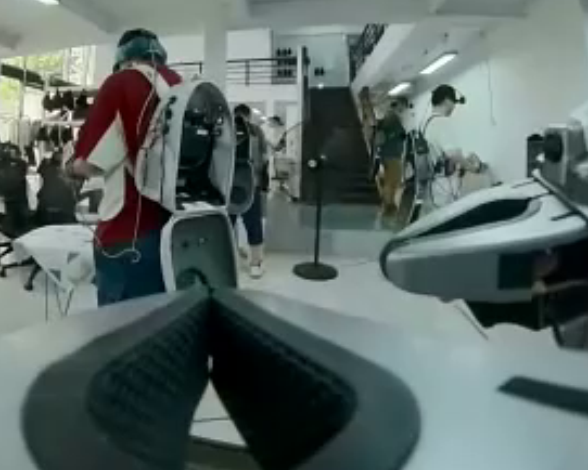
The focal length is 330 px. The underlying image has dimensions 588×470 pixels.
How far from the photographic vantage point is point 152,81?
37.32 inches

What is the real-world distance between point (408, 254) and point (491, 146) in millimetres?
5004

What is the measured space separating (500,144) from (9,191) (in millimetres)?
5581

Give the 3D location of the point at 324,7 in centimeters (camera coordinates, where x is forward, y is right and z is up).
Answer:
(302.0, 46.1, 238.0)

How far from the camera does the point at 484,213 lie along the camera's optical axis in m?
0.210

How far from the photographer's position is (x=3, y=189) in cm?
211.0

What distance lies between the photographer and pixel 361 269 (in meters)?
3.383

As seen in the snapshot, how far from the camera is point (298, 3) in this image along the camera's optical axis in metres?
3.001

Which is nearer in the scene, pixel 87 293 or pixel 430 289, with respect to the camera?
pixel 430 289

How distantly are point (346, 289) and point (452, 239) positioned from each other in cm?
284.5

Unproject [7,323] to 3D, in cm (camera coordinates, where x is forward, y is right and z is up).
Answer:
(162.3, -169.4, -70.4)

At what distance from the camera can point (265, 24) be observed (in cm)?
311.6

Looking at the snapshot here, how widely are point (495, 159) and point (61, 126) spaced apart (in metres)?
5.508

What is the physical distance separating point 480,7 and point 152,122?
382.1 centimetres

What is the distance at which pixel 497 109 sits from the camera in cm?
403.3

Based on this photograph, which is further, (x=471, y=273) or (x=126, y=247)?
(x=126, y=247)

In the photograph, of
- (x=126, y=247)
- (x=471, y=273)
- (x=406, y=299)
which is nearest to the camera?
(x=471, y=273)

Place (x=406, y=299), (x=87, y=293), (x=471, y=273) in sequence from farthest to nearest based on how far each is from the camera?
(x=406, y=299) → (x=87, y=293) → (x=471, y=273)

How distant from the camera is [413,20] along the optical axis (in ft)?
10.067

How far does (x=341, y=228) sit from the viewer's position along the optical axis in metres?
3.866

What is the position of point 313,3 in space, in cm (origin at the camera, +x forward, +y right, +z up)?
(300.2, 34.7, 244.0)

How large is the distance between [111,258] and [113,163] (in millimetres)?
347

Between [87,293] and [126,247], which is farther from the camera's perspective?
[87,293]
